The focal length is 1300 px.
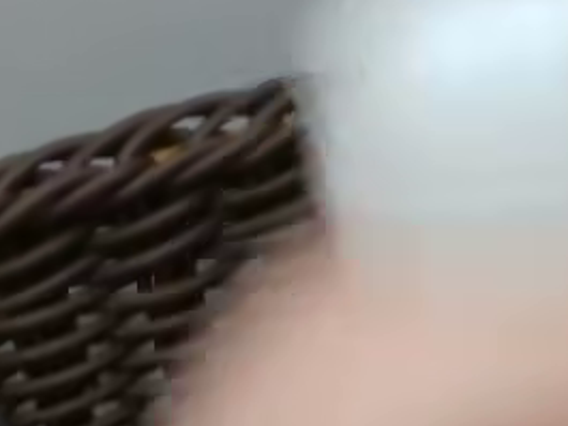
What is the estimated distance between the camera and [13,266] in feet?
0.73

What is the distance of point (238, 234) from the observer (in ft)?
0.77

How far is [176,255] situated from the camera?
231 millimetres

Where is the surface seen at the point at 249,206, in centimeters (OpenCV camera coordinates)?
(-0.6, -0.1, 23.4)

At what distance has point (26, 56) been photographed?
30.3 centimetres

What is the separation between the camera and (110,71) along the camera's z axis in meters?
0.31

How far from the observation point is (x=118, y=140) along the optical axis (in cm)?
22.6

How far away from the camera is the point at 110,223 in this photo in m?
0.23

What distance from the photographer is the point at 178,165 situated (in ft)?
0.73

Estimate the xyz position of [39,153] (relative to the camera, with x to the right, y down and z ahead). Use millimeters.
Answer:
(-40, -10, 223)

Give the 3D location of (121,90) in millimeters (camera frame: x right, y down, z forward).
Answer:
(-38, -29, 315)

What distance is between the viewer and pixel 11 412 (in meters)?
0.24
